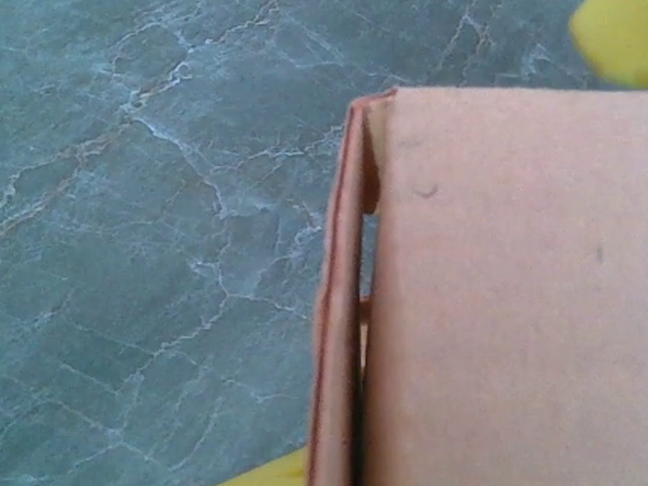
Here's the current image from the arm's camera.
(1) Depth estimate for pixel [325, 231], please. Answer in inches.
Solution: 6.4 inches
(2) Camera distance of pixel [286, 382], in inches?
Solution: 5.5 inches
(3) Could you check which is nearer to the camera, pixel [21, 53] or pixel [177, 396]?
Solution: Pixel [177, 396]
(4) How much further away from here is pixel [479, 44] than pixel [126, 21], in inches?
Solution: 1.6 inches
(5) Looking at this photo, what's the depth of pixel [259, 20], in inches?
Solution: 8.0 inches
